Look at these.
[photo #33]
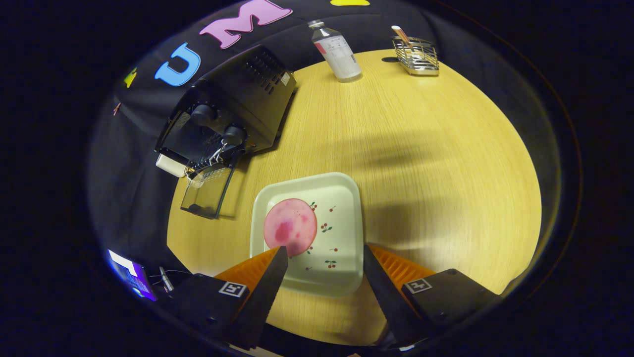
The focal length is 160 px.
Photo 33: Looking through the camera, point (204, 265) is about 28.6 centimeters away.
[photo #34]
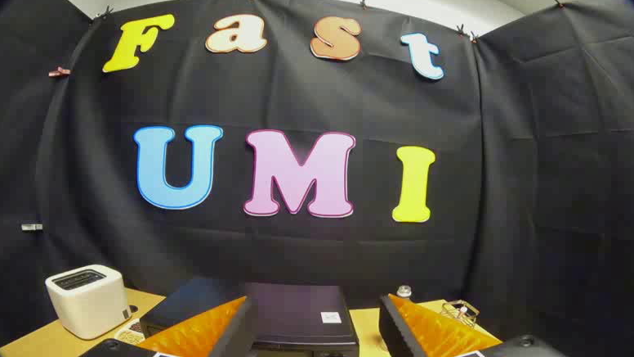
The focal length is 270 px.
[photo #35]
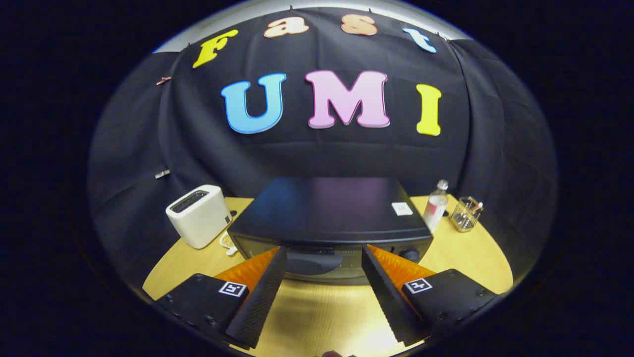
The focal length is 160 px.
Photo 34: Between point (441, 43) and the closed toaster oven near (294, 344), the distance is 136.9 centimeters.
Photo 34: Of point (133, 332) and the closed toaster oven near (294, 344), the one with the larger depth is point (133, 332).
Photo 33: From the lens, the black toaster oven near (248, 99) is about 20.3 centimeters away.
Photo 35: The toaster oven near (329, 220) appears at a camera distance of 24.1 centimeters.
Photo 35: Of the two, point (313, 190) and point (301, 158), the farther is point (301, 158).
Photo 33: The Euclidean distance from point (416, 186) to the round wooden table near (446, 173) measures 4.3 centimeters.
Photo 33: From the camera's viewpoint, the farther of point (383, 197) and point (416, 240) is point (383, 197).
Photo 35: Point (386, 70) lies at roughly 51.6 centimeters from the camera.
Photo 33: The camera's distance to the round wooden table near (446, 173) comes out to 14.8 centimeters.
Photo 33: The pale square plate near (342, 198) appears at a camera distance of 19.6 centimeters.
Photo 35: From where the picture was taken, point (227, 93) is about 54.6 centimeters away.
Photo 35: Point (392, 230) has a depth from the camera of 20.6 centimeters.
